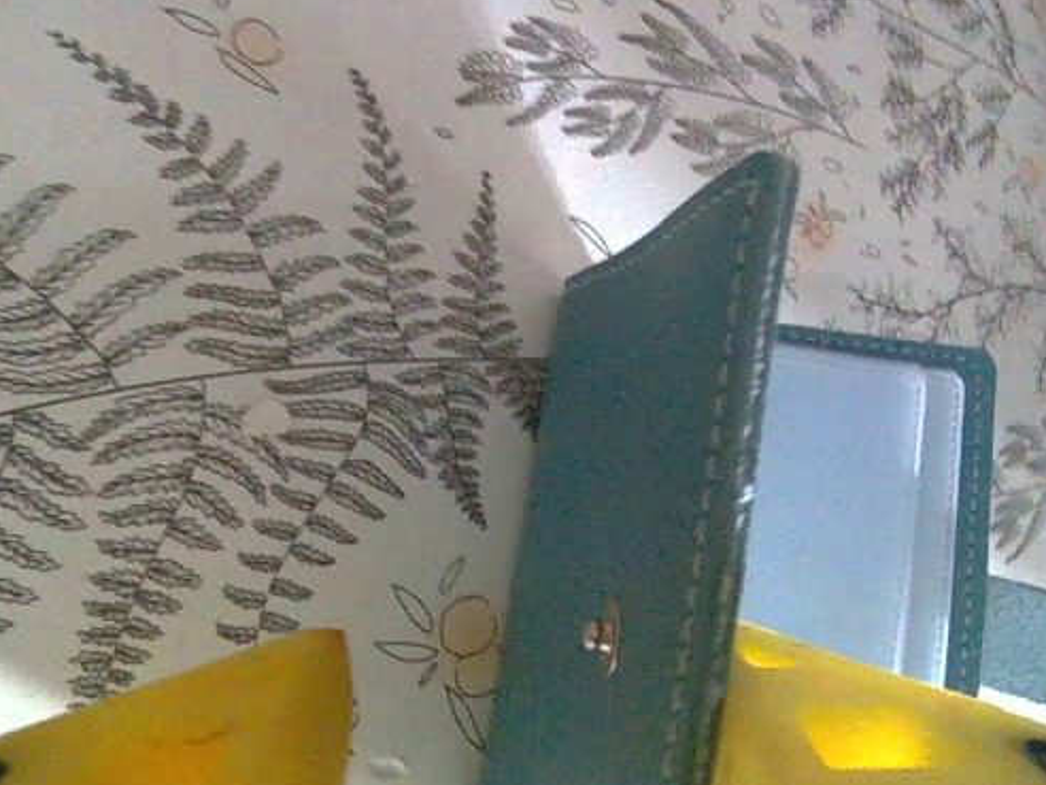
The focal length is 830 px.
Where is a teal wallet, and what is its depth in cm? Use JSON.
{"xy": [628, 581], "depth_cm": 9.7}
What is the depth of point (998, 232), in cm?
22.7
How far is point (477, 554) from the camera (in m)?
0.140
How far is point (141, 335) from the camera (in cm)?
11.7
